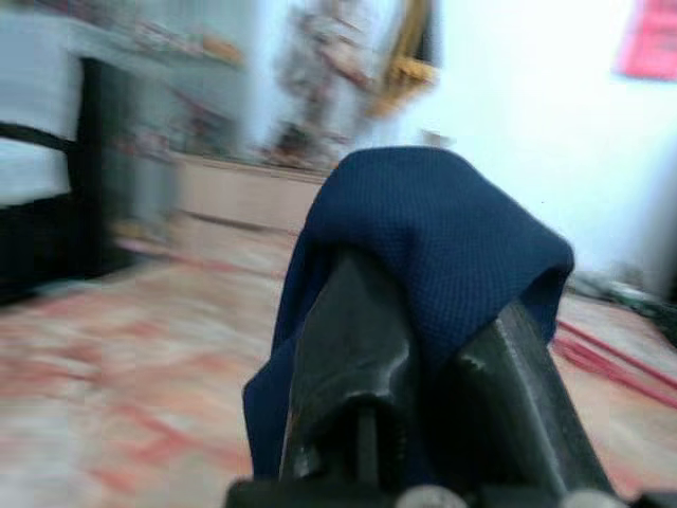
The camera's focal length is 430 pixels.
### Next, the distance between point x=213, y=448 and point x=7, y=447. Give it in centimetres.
I'd say 15.3 centimetres.

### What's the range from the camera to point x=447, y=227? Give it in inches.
2.5 inches from the camera.

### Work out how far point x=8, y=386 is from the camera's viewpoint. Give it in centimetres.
Somewhere near 39.9 centimetres.

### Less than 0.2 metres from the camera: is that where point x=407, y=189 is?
Yes.

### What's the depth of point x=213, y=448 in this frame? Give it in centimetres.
That's 35.6 centimetres.

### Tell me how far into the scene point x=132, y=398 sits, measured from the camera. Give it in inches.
Roughly 16.0 inches from the viewpoint.

